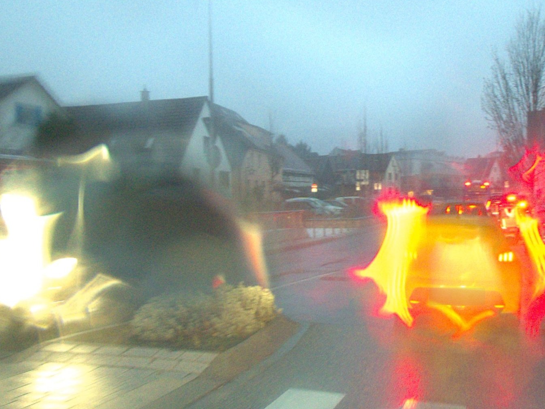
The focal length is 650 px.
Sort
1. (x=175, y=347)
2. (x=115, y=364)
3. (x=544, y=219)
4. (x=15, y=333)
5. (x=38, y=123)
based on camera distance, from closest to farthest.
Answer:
1. (x=115, y=364)
2. (x=175, y=347)
3. (x=15, y=333)
4. (x=544, y=219)
5. (x=38, y=123)

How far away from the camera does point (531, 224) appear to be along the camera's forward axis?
17359 mm

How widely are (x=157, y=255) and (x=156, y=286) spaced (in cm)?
37

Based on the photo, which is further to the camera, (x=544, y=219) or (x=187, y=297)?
(x=544, y=219)

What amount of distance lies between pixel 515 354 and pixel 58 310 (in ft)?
19.4

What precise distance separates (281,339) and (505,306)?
2.87 m

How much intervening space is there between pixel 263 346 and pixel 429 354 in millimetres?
1970

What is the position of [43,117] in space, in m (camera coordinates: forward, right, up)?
(36.55, -12.36, 4.50)

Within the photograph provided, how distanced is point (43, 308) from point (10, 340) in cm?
55

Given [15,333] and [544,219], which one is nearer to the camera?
[15,333]

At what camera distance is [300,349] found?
23.6ft

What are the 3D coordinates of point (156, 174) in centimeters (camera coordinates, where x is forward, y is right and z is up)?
(4888, -850, 212)

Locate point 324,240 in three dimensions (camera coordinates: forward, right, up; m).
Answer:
(25.11, 2.00, -1.32)

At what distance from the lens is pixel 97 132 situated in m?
53.3

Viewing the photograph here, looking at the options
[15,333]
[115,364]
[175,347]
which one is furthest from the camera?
[15,333]

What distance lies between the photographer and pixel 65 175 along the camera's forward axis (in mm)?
35730

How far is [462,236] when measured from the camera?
836 cm

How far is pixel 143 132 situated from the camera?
51.7 m

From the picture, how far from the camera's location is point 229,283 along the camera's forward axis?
8401mm

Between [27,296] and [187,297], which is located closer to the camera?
[187,297]

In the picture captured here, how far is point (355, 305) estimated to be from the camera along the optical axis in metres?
10.2

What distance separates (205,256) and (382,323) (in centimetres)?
243

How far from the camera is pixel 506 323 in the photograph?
7.94 metres
